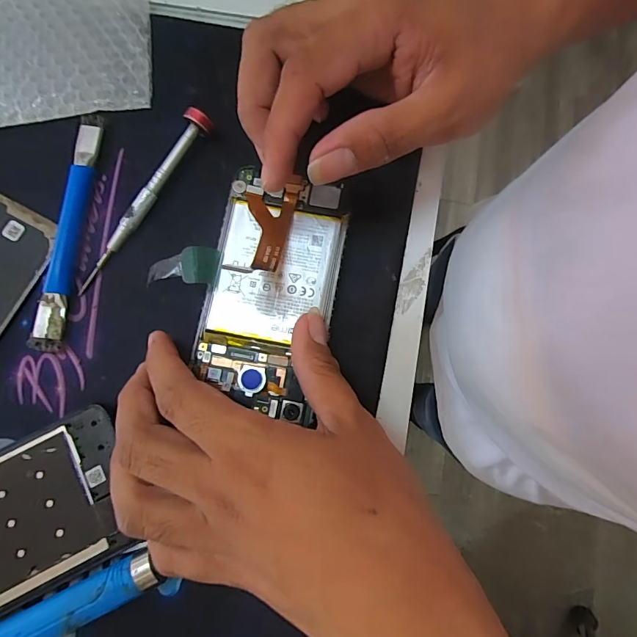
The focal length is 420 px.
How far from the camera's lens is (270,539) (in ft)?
0.517

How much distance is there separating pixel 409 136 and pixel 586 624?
4.608ft

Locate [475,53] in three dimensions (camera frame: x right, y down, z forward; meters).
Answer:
(0.067, -0.113, 0.180)

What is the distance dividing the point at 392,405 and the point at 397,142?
0.131 m

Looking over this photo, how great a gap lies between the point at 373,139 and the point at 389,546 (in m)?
0.160

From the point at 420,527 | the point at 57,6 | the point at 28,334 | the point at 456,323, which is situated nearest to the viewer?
the point at 420,527

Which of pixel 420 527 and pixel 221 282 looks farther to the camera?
pixel 221 282

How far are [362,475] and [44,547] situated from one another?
16.6 centimetres

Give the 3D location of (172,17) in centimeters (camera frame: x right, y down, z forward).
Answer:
(-9.4, -19.2, 26.9)

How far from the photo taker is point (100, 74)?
9.69 inches

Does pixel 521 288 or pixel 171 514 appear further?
pixel 521 288

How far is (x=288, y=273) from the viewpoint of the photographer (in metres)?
0.229

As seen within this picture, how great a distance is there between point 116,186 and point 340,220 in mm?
135

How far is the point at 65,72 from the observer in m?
0.245

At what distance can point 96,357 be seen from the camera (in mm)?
231

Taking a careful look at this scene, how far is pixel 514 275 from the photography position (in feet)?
0.847

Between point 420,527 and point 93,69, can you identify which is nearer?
point 420,527

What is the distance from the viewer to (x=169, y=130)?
25.4 centimetres

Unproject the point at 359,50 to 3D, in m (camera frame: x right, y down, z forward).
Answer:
(0.017, -0.110, 0.172)

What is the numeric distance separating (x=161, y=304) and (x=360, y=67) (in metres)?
0.156

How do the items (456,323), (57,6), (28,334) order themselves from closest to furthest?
(28,334), (57,6), (456,323)

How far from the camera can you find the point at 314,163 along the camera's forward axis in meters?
0.186

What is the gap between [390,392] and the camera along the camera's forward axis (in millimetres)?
229
